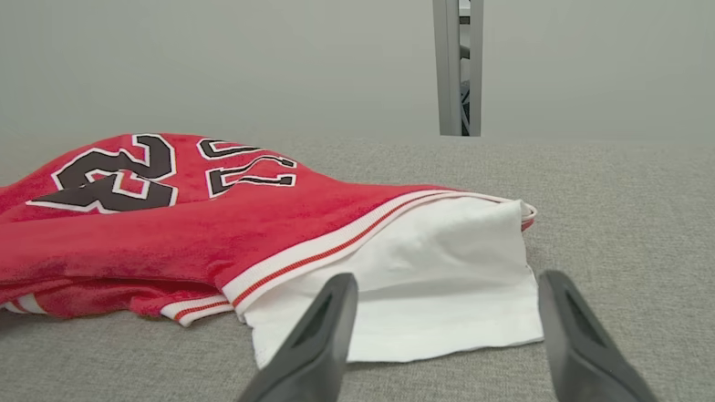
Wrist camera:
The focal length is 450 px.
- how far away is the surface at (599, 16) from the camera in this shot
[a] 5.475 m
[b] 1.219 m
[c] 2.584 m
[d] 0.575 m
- [d] 0.575 m
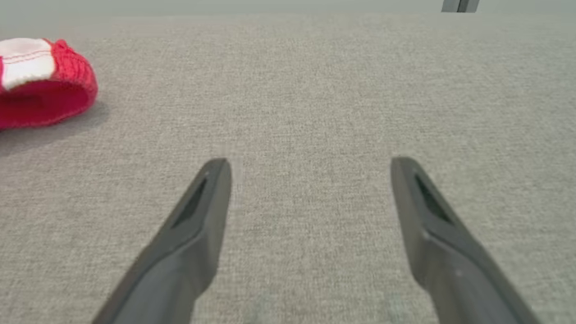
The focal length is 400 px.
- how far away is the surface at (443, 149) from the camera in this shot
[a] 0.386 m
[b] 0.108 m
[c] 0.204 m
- [c] 0.204 m
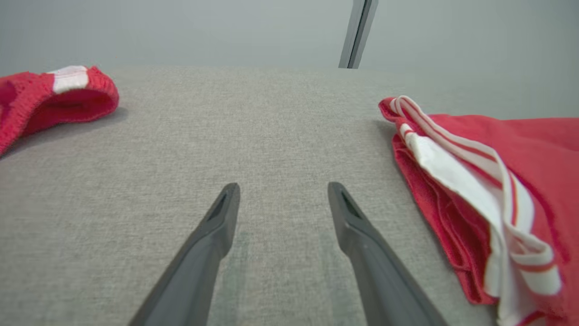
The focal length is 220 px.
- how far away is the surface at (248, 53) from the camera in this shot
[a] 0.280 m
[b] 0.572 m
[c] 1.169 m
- [b] 0.572 m
